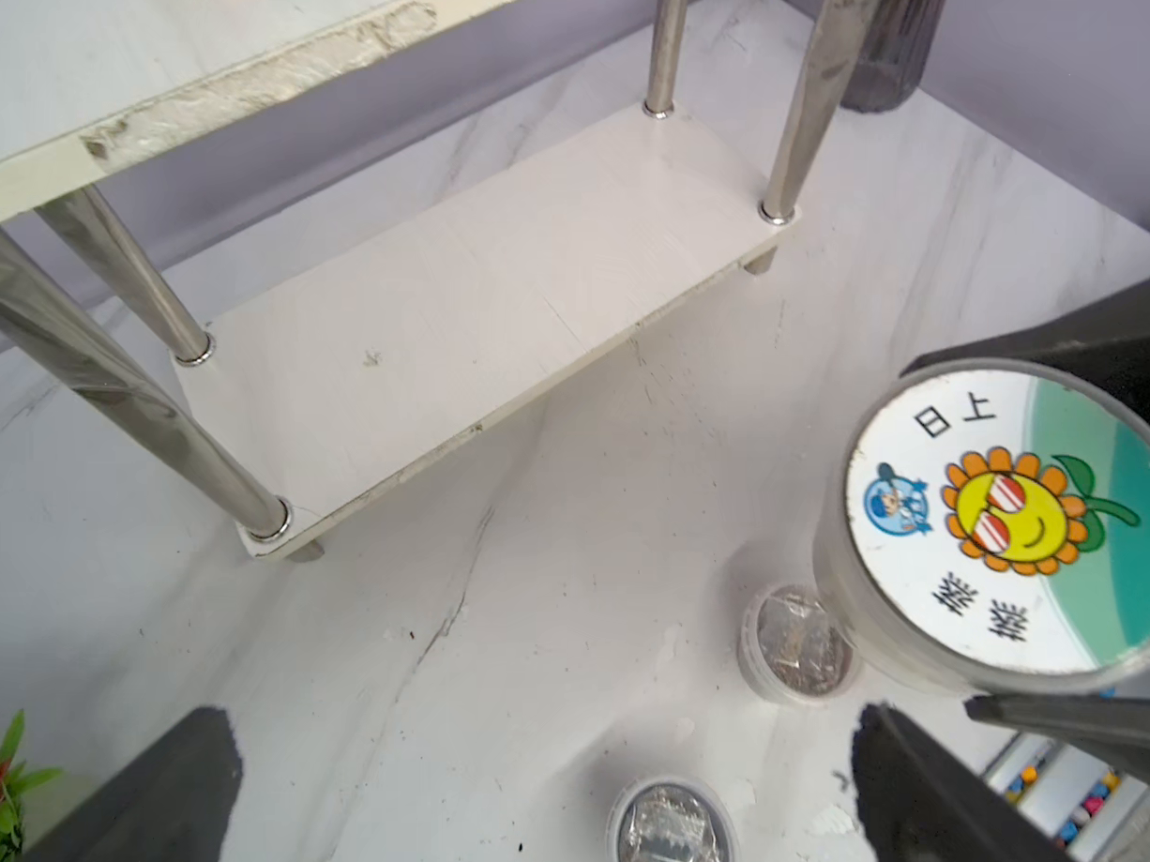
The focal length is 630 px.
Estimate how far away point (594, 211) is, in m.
0.550
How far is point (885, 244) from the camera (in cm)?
60.7
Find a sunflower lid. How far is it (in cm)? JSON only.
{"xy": [1026, 513], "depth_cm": 16.3}
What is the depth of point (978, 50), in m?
0.660
